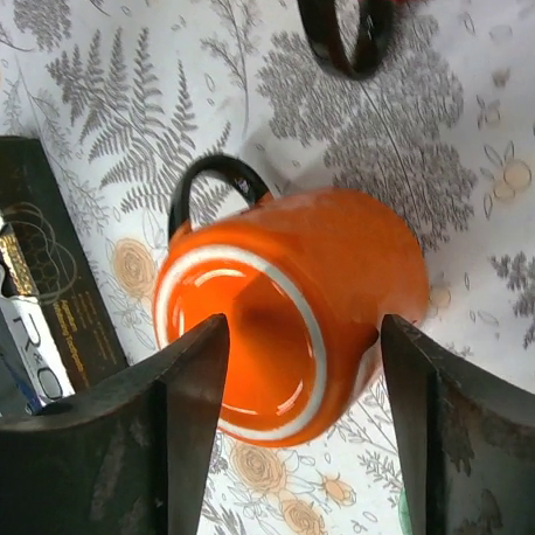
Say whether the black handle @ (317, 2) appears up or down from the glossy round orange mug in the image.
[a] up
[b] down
[a] up
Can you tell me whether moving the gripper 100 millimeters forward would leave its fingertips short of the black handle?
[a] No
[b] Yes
[a] No
